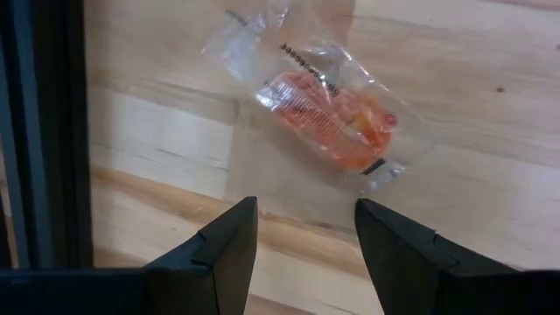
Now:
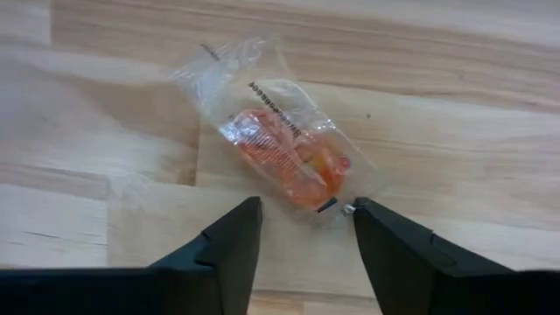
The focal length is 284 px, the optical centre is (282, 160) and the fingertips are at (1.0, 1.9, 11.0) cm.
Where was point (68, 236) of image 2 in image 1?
[194, 158]
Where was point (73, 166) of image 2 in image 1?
[203, 86]
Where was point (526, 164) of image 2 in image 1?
out of view
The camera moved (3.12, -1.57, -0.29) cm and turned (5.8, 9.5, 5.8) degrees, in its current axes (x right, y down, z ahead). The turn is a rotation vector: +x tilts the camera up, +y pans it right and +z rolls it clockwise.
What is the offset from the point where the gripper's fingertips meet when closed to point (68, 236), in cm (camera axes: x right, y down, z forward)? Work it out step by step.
Match in image 1: (194, 158)
Lens distortion: small
Corrected for the turn = (194, 158) rotated by (-5.8, -9.5, -5.8) degrees = (140, 200)
Parallax in x = 140 − 68 = 72 px
Pixels from centre = 140 − 282 = -142 px
Depth = (focal length × move right − pixels from centre × move ahead) / parallax = (284 × 3.12 − (-142) × (-0.29)) / 72 = (886.08 − 41.18) / 72 = 844.9 / 72 = 11.7 cm
Right of the camera = (x − centre x) × depth / focal length = (68 − 282) × 11.7 / 284 = -8.8 cm
Down from the camera = (y − centre y) × depth / focal length = (236 − 160) × 11.7 / 284 = 3.1 cm
From the fingertips = (right, down, depth) − fingertips = (-8.8, 3.1, 11.7) − (1.0, 1.9, 11.0) = (-9.8, 1.2, 0.7) cm
Between the fingers? no
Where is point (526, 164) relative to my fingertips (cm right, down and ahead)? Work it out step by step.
Match in image 1: out of view, so can't triangulate
Depth by eye ≈ 10.3 cm
Right of the camera ≈ 9.0 cm
Down from the camera ≈ 0.2 cm
From the fingertips = (right, down, depth) − fingertips = (9.0, 0.2, 10.3) − (1.0, 1.9, 11.0) = (8.0, -1.7, -0.7) cm
Between the fingers? no
